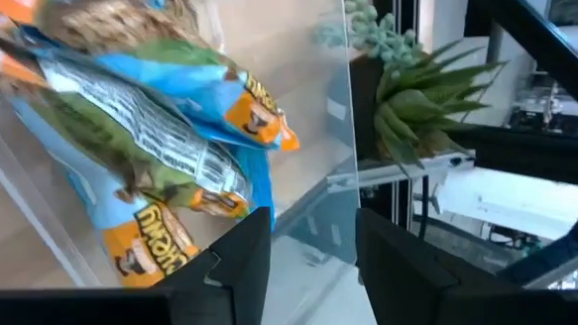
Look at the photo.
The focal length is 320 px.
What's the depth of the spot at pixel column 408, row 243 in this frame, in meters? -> It's 0.078 m away.
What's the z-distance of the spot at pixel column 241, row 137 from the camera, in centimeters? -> Maybe 14.9 cm.
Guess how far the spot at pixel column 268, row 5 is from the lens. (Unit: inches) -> Roughly 8.5 in from the viewpoint.
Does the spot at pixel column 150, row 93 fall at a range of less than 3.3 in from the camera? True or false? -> False.
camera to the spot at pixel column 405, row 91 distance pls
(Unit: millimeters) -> The spot at pixel column 405, row 91 sits about 227 mm away.
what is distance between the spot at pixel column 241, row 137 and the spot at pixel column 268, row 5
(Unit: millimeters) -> Around 116 mm.
